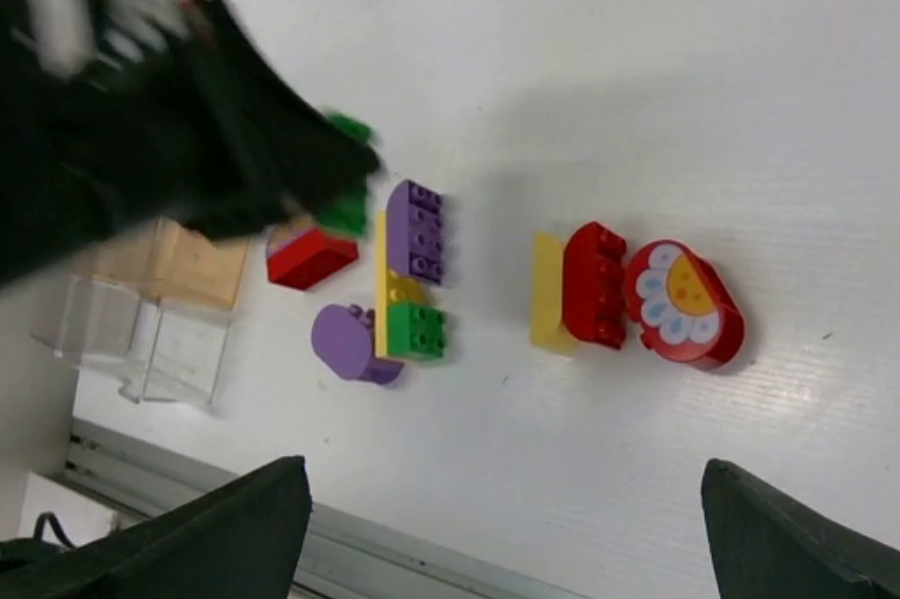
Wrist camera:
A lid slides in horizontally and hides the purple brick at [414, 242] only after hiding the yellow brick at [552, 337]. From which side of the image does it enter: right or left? Right
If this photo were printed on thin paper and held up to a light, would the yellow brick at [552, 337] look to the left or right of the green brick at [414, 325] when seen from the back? Left
